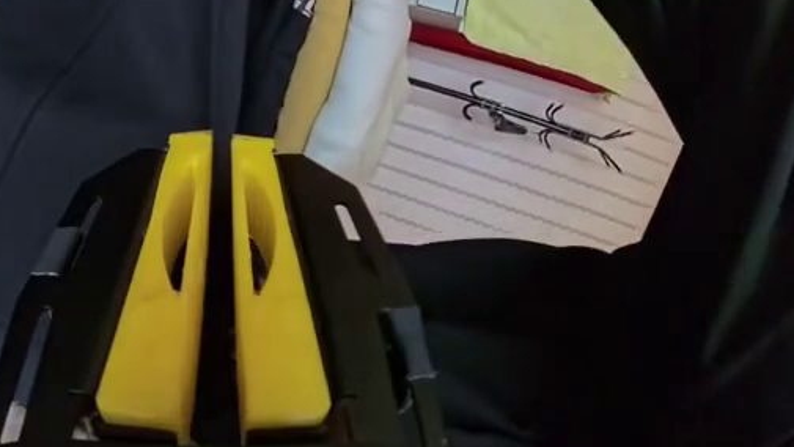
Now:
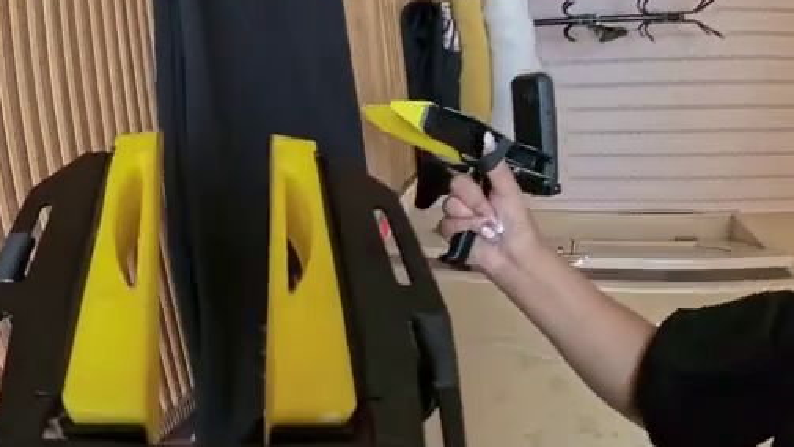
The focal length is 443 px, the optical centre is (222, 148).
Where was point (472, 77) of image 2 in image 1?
[315, 55]
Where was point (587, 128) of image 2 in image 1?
[452, 208]
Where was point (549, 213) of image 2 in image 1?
hidden
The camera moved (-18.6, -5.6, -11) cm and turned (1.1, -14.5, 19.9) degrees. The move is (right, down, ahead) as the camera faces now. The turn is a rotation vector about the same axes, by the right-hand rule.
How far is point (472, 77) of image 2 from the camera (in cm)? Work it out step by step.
In image 1: (315, 55)
Lens distortion: too large to triangulate
Estimated depth ~ 62.5 cm
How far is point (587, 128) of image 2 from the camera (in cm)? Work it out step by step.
In image 1: (452, 208)
Lens distortion: too large to triangulate
Estimated depth ~ 179.6 cm
